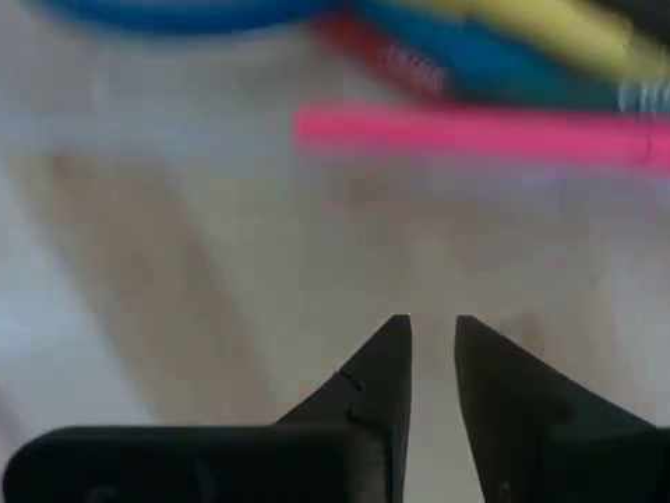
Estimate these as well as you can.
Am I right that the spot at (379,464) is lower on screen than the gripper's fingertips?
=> yes
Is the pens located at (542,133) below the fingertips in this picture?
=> no
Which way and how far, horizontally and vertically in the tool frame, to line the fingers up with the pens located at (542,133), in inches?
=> right by 1.0, then up by 1.8
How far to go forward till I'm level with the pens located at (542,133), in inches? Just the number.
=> 0.7
